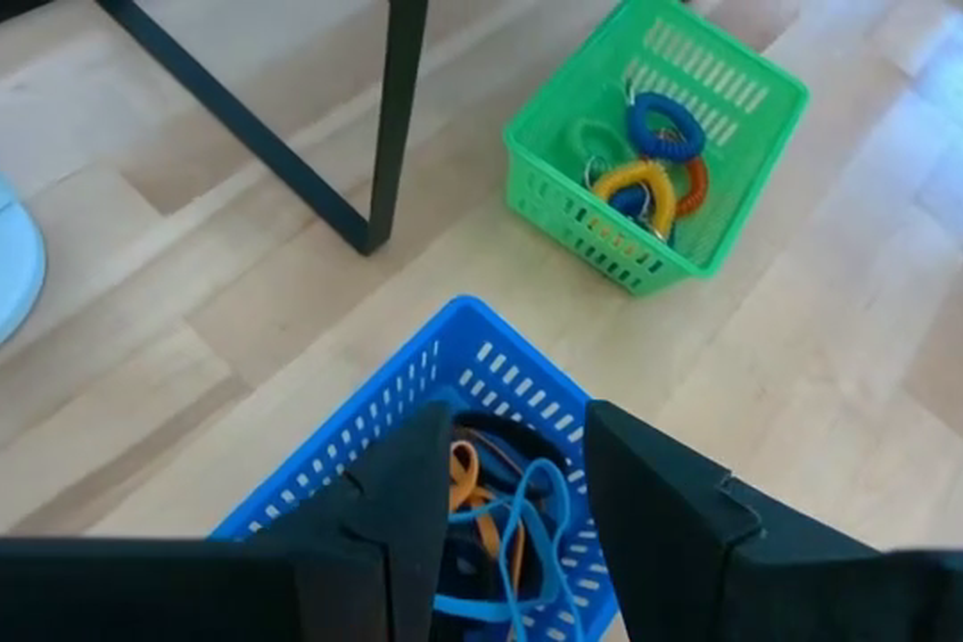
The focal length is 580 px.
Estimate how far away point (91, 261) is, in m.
0.257
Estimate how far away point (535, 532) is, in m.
0.209
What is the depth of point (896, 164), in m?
0.386
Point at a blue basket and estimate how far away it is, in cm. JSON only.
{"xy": [469, 364], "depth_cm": 24.6}
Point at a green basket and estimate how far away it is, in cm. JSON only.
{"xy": [657, 47], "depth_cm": 33.5}
